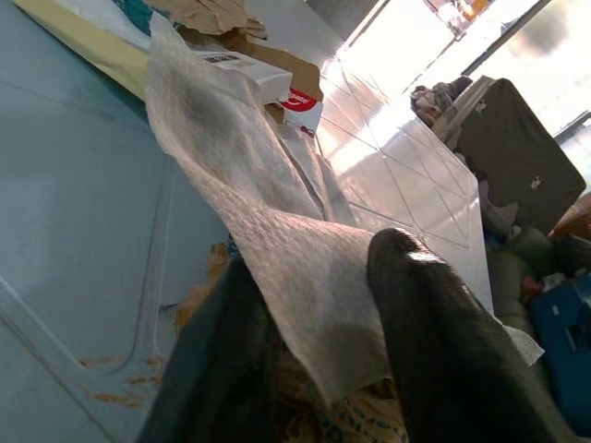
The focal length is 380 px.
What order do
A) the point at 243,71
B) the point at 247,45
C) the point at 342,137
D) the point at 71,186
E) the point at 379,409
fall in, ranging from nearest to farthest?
the point at 379,409 < the point at 71,186 < the point at 243,71 < the point at 247,45 < the point at 342,137

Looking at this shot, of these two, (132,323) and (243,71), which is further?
(243,71)

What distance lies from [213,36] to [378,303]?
0.23 m

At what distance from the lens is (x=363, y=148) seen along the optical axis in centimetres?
38.6

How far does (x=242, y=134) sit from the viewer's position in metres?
0.14

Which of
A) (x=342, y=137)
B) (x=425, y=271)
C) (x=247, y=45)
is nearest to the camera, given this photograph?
(x=425, y=271)

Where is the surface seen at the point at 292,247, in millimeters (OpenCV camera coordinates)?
(-1, 7, 88)

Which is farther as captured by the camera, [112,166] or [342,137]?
[342,137]

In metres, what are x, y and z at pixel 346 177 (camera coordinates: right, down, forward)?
(0.041, -0.032, 0.302)

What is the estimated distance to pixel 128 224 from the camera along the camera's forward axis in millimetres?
123

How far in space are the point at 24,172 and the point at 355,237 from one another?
100 mm

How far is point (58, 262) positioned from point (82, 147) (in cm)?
4.9

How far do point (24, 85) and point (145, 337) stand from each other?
100 millimetres

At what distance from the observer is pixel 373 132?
0.44 meters

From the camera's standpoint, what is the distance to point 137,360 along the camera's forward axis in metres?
0.10

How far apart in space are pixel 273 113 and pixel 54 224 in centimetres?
15.4

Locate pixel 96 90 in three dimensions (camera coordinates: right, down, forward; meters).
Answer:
(-0.082, -0.052, 0.153)

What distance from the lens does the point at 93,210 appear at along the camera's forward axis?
11.8 cm

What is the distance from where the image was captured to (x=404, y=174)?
1.396 feet

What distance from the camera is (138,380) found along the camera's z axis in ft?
0.31

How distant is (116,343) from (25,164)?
6.2 centimetres

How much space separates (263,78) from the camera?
211 millimetres

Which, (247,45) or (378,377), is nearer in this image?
(378,377)
